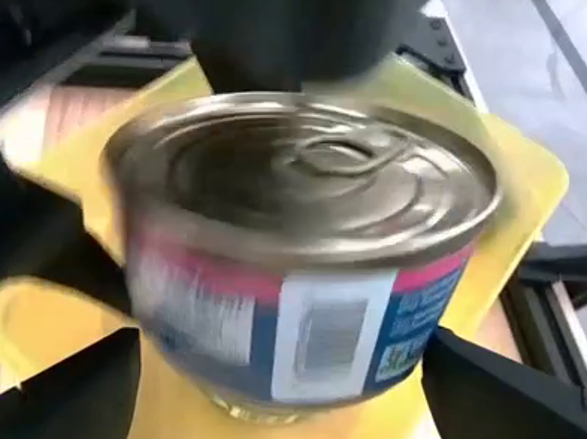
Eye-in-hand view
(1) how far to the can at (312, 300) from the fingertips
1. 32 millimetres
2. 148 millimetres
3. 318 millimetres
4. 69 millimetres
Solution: 1. 32 millimetres
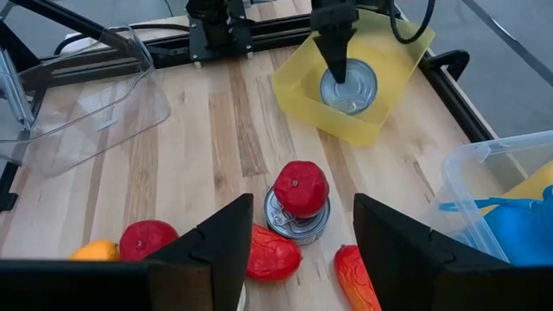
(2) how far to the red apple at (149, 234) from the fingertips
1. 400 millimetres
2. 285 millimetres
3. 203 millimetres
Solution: 2. 285 millimetres
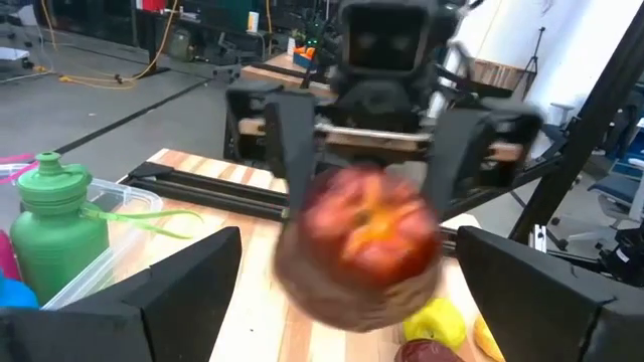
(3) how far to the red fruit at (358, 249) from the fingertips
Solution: 4 millimetres
